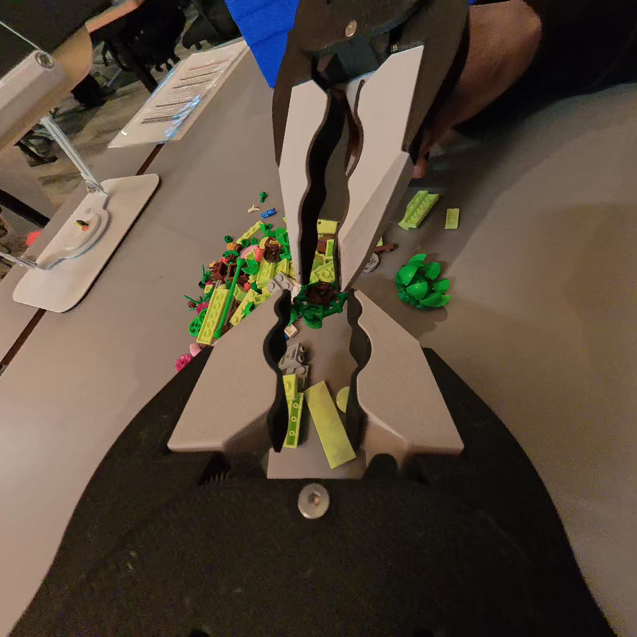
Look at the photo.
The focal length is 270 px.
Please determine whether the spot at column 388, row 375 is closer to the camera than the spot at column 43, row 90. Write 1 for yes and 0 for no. 1
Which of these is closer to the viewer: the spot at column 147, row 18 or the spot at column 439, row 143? The spot at column 439, row 143.
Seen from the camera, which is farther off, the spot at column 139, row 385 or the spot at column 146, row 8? The spot at column 146, row 8.
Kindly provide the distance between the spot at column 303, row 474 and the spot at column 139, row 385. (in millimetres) 164 mm.
